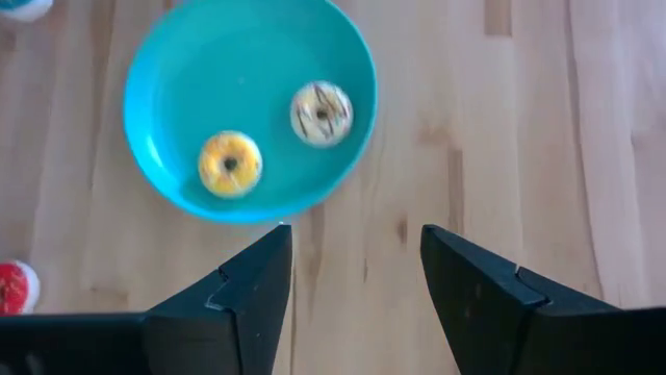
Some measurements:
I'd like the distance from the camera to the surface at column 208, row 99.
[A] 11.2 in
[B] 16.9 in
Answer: [A]
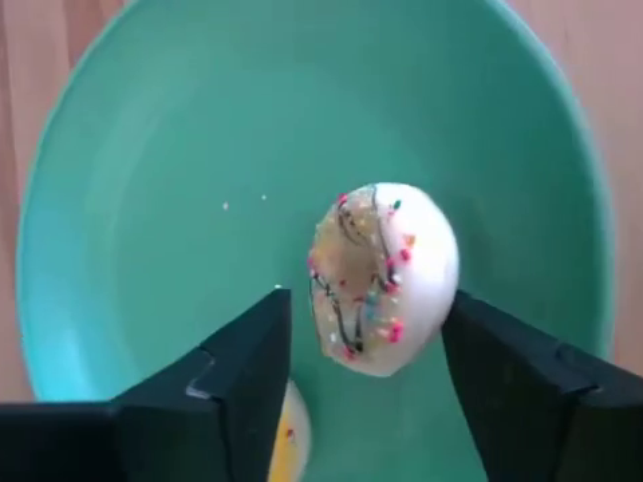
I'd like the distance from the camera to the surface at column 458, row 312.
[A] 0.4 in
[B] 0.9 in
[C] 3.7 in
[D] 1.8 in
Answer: [C]
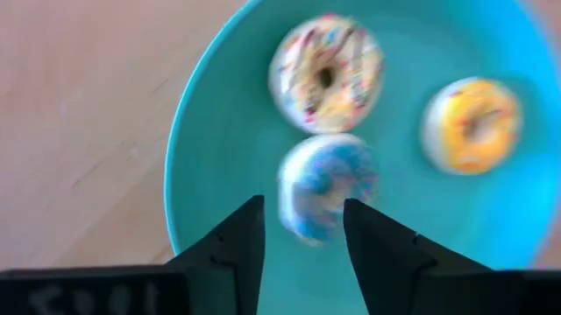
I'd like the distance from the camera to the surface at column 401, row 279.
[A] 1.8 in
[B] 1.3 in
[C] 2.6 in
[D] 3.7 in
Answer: [C]
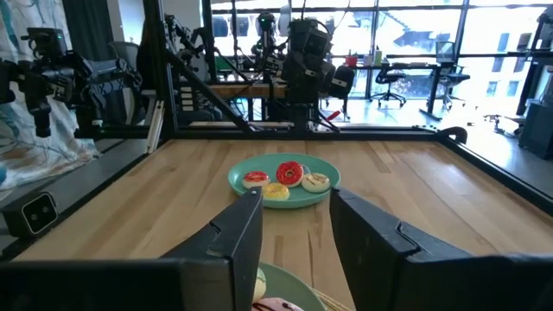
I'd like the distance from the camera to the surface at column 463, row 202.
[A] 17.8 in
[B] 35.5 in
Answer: [A]
